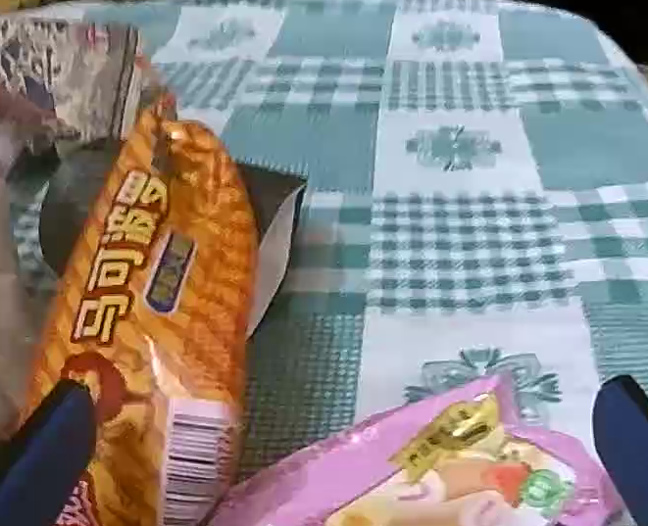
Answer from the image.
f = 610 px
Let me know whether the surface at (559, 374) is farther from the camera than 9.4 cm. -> Yes.
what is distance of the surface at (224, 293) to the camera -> 14.6 cm.
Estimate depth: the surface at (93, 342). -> 13.7 cm.
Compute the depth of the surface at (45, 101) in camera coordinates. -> 26.4 cm.
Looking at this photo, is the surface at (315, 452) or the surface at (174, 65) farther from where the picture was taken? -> The surface at (174, 65).
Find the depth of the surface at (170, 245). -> 15.1 cm.
